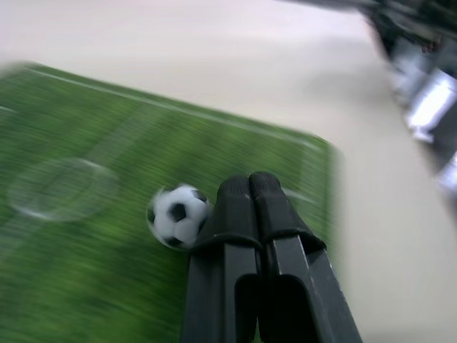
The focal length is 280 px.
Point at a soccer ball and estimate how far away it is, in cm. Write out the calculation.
Pixel: (178, 212)
Edges: (162, 242), (190, 185)
Size in pixels = √((190 - 162)² + (242 - 185)²) = 64 px
True size ≈ 2.3 cm
Distance from the camera = focal length × true size / size in pixels = 280 × 2.3 / 64 = 10.1 cm
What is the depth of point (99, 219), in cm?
12.0
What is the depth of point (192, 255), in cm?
6.5
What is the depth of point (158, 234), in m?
0.103
